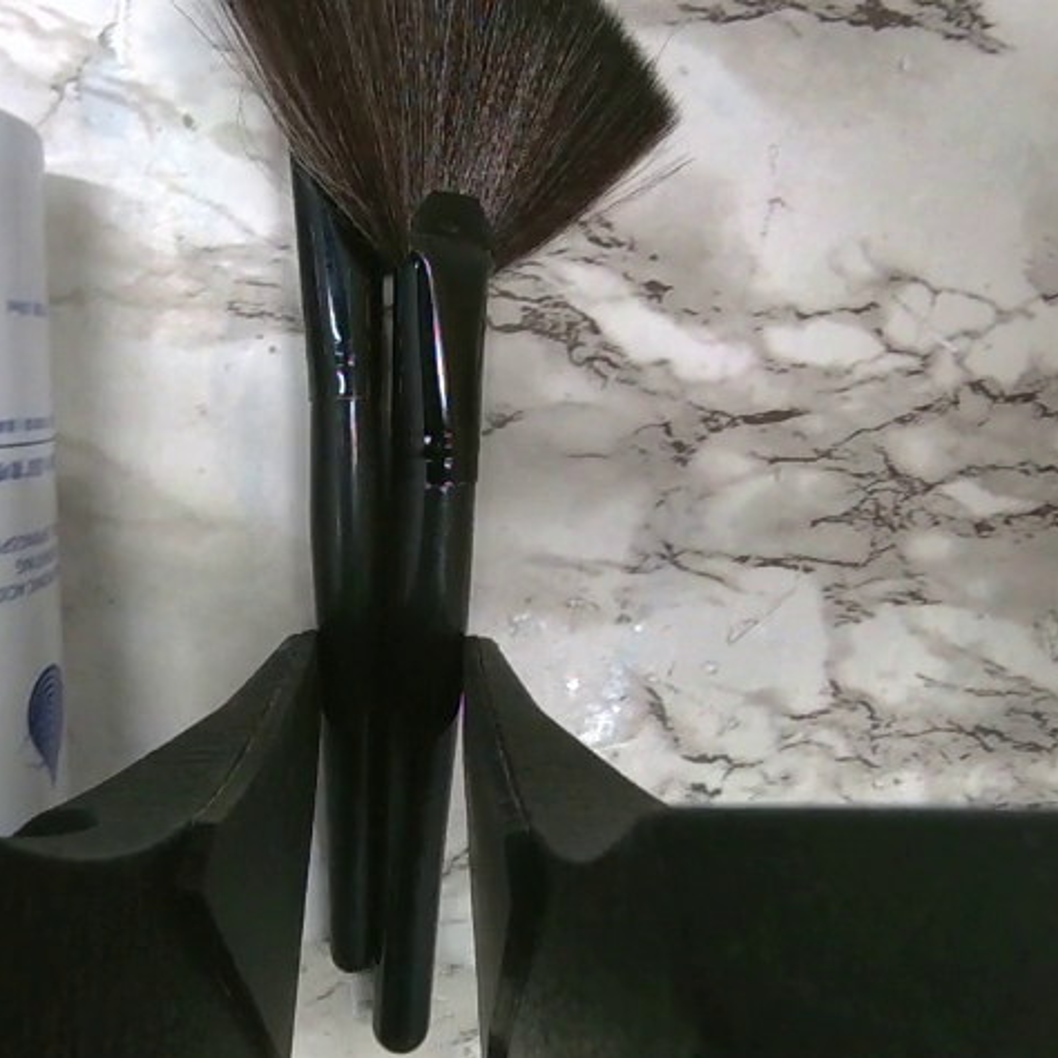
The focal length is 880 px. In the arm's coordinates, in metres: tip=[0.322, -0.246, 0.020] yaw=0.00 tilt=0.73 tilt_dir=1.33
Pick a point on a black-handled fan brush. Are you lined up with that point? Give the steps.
Black-handled fan brush: at (510, 106)
Going straight down, the gripper lands at: (391, 657)
Error right in the image ≈ 0.019 m
Error up in the image ≈ 0.089 m
Image right, in the arm's axes = (cos(yaw), sin(yaw)) = (cos(0.00), sin(0.00)) = (1.000, 0.000)
Image up, in the arm's axes = (-sin(yaw), cos(yaw)) = (0.000, 1.000)
Move = error right × image right + error up × image up = 0.019 × (1.000, 0.000) + 0.089 × (0.000, 1.000) = (0.019, 0.089) m
New position = tip + move = (0.322, -0.246) + (0.019, 0.089) = (0.341, -0.157) m
Length of the move = √(0.019² + 0.089²) = 0.091 m
Lined up (within 0.02 m)? 0.091 ≥ 0.02, so no
